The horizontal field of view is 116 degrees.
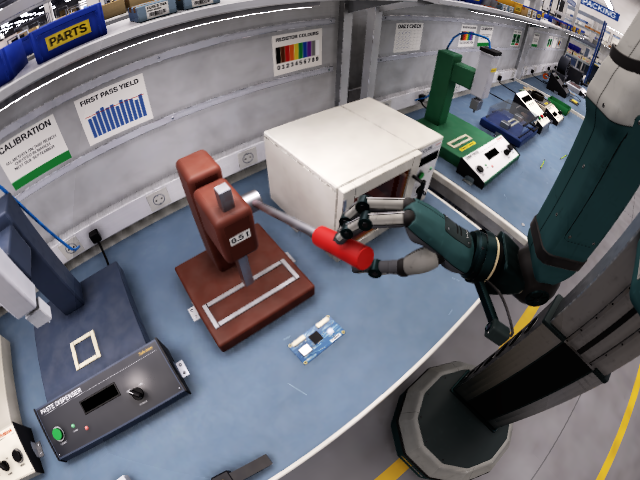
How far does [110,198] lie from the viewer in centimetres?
77.6

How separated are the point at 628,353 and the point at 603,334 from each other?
9.0 centimetres

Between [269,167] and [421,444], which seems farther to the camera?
[421,444]

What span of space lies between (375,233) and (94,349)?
779 mm

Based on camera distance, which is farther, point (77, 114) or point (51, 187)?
point (51, 187)

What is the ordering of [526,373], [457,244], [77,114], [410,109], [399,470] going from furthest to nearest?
[410,109], [399,470], [526,373], [77,114], [457,244]

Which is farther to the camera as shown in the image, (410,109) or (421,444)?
(410,109)

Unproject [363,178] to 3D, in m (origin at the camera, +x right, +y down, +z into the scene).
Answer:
(0.093, -0.132, 0.663)

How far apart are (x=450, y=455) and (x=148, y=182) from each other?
4.737ft

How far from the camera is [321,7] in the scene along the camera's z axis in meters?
0.806

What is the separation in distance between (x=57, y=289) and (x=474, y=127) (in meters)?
1.623

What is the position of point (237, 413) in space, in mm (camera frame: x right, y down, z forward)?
(-168, 352, 558)

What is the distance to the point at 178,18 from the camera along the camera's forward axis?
0.394 m

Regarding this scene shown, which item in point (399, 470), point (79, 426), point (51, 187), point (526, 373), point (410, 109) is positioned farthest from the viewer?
point (410, 109)

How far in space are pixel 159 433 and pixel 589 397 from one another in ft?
7.046

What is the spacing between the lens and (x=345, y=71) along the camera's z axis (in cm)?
101.8

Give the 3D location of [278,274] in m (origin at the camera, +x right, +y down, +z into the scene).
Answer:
(-0.098, 0.082, 0.739)

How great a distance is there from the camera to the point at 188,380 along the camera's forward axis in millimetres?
596

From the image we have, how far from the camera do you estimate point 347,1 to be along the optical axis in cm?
81.4

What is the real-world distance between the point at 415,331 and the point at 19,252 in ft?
2.814

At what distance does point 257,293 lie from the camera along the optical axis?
2.307 feet

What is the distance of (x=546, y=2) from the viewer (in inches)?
64.43

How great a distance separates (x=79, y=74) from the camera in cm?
51.5
